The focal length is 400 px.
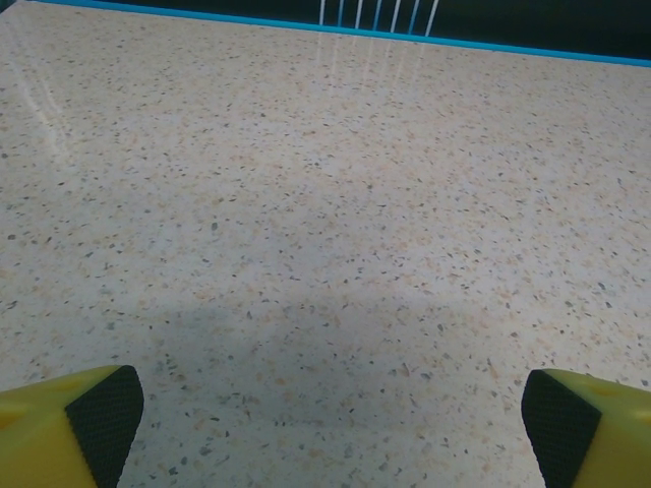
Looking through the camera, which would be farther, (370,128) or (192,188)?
(370,128)

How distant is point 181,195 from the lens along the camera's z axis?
0.224m

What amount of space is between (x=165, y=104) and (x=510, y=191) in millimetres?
241

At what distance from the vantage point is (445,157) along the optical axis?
0.881 feet

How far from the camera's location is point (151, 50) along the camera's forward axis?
322mm

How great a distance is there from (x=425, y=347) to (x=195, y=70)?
267mm

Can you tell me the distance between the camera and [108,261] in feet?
0.633

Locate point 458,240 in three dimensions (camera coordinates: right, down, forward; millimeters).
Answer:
(75, -2, 223)

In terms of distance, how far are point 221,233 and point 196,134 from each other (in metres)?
0.087

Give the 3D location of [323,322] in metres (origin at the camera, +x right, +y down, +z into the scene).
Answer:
(-0.001, 0.037, 0.184)

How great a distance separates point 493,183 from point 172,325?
0.210 meters

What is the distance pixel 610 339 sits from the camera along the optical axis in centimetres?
19.2

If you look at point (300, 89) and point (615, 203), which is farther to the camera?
point (300, 89)

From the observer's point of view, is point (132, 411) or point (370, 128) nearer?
point (132, 411)

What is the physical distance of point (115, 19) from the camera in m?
0.349

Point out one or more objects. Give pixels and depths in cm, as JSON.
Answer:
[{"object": "table", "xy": [306, 203], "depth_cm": 22.9}]

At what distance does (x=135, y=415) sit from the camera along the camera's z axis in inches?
3.63

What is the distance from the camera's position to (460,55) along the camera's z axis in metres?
0.365
